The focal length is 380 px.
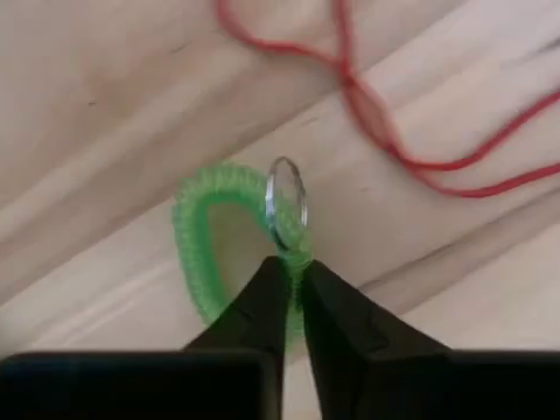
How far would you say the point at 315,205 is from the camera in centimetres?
11.0

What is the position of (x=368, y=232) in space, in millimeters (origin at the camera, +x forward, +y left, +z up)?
(113, -26, -7)

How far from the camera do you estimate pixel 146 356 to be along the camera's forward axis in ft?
0.119

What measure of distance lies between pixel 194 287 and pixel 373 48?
82mm

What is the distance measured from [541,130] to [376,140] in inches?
1.82

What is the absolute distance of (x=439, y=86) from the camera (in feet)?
0.340

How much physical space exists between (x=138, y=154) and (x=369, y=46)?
0.069 metres

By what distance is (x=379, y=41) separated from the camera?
10.0cm

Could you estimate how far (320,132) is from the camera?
4.13 inches

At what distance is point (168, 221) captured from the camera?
109 mm

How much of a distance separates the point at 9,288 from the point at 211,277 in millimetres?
64

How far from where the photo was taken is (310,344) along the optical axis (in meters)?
0.090

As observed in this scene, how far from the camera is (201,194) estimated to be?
0.104 metres

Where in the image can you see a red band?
(390, 145)

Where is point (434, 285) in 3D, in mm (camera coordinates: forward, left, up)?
(118, -47, -23)
